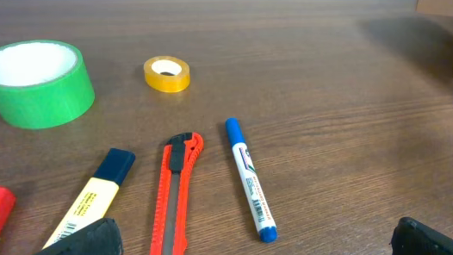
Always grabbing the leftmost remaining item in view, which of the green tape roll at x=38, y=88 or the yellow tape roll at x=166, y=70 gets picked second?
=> the yellow tape roll
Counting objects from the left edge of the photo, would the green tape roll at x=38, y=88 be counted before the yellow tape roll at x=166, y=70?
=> yes
